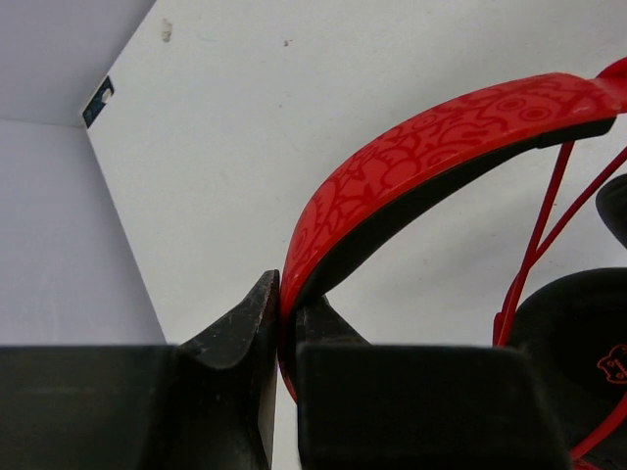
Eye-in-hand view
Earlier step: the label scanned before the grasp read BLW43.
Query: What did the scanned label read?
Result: The scanned label read BLW43.
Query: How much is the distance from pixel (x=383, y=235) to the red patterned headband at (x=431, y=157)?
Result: approximately 2.5 centimetres
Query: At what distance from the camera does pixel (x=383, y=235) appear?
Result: approximately 10.2 centimetres
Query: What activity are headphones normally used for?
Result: Listening
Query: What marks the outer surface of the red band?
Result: It has a darker red pattern of curving, swirling lines.
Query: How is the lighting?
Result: Dim and fairly even
